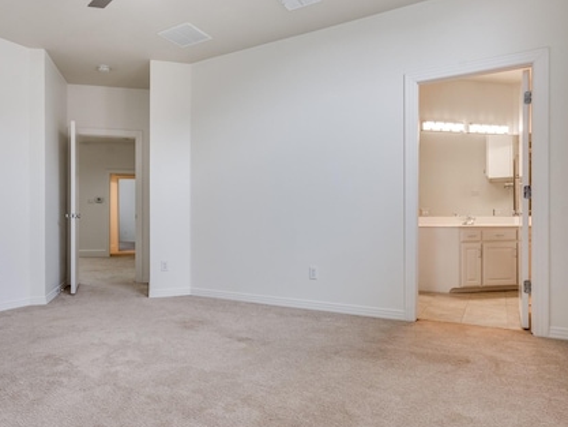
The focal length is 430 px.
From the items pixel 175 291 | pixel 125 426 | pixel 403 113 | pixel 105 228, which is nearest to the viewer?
pixel 125 426

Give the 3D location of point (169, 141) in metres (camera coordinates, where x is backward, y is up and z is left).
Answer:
(-4.65, 0.81, 1.29)

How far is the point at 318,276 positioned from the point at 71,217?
2840 millimetres

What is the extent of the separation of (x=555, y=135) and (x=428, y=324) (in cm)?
166

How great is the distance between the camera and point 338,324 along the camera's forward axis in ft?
11.6

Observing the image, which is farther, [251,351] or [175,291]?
[175,291]

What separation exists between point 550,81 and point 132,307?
3898 mm

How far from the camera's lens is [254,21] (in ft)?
12.4

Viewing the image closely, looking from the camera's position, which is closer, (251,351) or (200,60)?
(251,351)

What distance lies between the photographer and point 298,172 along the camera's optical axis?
4.14 metres

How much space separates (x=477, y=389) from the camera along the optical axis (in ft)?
7.36

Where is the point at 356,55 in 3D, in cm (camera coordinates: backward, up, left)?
(-389, 141, -63)

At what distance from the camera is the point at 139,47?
4.23 metres

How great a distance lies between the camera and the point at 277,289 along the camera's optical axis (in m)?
4.25

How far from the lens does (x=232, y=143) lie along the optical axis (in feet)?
14.8

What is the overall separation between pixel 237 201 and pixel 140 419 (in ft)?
9.44

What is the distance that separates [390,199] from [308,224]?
0.79m

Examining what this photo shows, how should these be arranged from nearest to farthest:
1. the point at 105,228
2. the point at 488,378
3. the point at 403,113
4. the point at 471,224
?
1. the point at 488,378
2. the point at 403,113
3. the point at 471,224
4. the point at 105,228

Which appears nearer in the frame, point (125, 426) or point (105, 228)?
point (125, 426)

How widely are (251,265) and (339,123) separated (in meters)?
1.66

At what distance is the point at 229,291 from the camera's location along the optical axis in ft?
14.8

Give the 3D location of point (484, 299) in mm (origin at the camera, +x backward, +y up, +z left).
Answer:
(-4792, -920, -2119)

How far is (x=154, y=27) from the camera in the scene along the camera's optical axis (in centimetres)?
381
